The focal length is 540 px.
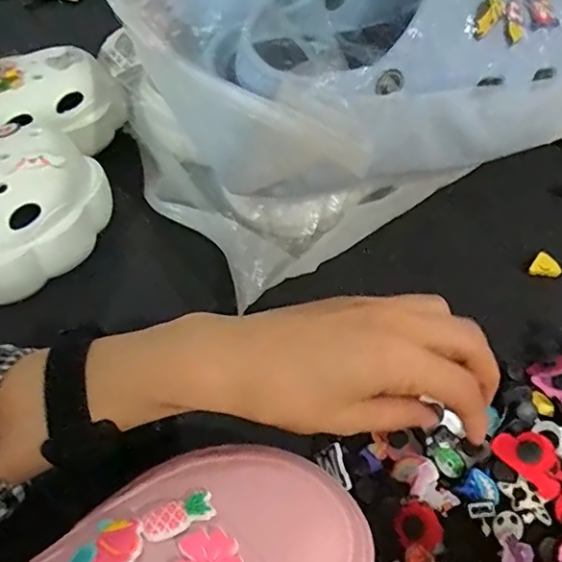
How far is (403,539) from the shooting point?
11.13 inches

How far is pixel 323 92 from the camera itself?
26.3 centimetres

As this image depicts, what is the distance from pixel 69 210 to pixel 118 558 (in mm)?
244

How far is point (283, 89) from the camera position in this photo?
0.847ft

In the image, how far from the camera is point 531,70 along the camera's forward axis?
0.317 meters

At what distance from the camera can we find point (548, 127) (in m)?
0.354

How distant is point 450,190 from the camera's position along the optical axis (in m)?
0.436

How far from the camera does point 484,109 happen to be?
0.321 meters

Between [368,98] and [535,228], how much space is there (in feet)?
0.687

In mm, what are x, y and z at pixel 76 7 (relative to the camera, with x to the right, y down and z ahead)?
(-266, -356, 680)

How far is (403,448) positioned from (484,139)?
19.2cm

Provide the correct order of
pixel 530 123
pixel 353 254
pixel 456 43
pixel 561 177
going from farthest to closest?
pixel 561 177 → pixel 353 254 → pixel 530 123 → pixel 456 43

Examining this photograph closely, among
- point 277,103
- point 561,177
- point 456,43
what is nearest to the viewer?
point 277,103

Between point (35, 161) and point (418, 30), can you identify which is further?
point (35, 161)

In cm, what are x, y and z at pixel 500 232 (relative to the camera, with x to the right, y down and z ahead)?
(16.4, -3.6, 41.3)

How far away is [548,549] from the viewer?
0.273 meters

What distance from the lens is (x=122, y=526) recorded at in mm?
214

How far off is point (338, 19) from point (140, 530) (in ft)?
1.004

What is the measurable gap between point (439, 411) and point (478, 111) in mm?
176

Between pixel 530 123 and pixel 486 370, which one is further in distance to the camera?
pixel 530 123

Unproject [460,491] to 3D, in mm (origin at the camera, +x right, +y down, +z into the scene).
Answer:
(92, 108, 282)

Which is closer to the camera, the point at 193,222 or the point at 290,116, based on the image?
the point at 290,116
